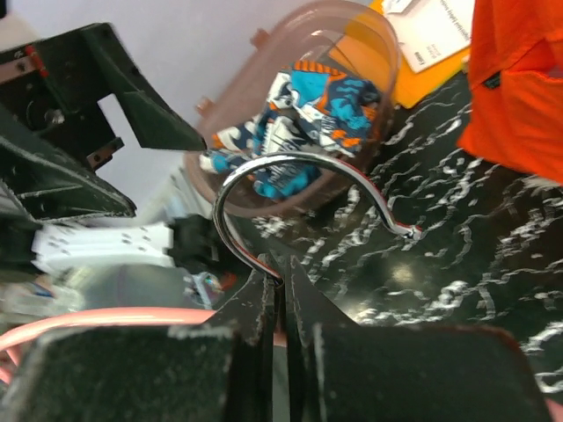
1. camera to the surface at x=181, y=132 distance pls
Use cm.
approximately 27.1 centimetres
2. Let me know the depth of the surface at x=372, y=121. Use cm.
approximately 46.7 centimetres
3. Depth estimate for the surface at x=351, y=195, please. Use cm.
approximately 58.7 centimetres
